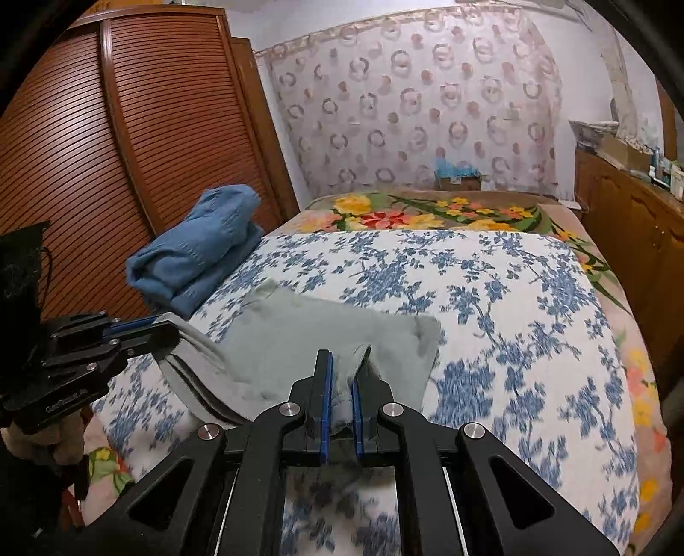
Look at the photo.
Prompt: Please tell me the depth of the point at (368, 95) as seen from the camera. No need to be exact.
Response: The z-distance from the camera to the point at (368, 95) is 1565 millimeters.

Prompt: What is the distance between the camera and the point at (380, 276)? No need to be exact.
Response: The point at (380, 276) is at a depth of 327 millimeters.

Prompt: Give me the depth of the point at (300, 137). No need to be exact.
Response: The distance from the camera to the point at (300, 137) comes out to 1973 millimeters.

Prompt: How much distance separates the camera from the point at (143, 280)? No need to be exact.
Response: The point at (143, 280) appears at a camera distance of 337 millimeters.

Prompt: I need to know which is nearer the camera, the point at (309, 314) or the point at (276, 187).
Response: Looking at the point at (309, 314) and the point at (276, 187), what sits nearer the lens is the point at (309, 314).

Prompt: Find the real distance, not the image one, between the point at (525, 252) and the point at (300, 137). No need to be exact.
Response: The point at (525, 252) and the point at (300, 137) sit about 2181 millimeters from each other.

